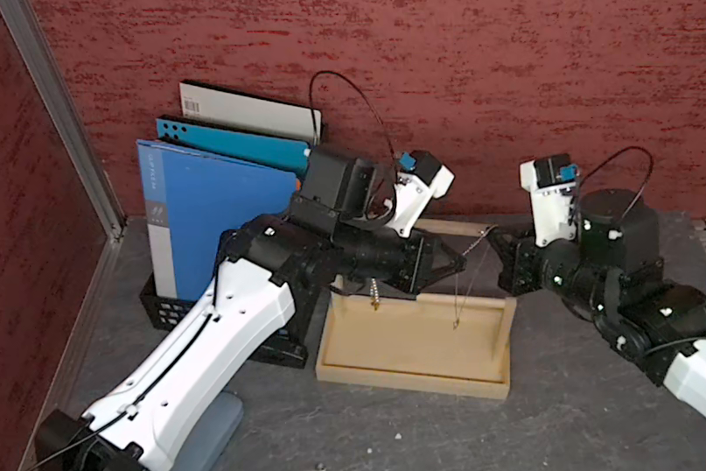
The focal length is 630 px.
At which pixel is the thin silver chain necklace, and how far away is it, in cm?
(458, 302), 93.4 cm
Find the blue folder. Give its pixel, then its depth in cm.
(187, 192), 90.1 cm
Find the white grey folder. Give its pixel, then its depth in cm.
(224, 108), 100.8 cm
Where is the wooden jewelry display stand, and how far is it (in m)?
(457, 345), 1.045 m
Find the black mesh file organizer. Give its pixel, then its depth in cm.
(285, 347), 102.5 cm
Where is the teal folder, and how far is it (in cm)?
(290, 154), 93.4 cm
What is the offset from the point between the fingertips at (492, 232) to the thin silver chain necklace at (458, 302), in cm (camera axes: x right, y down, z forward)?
-2.2, 9.0, 16.9
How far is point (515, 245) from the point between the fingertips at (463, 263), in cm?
9.5
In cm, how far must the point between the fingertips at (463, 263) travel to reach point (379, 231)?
12.8
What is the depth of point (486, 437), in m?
0.96
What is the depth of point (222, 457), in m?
0.92
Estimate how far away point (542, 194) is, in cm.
66.7
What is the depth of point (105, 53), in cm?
99.3
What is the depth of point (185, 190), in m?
0.90
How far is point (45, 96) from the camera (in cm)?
102.2
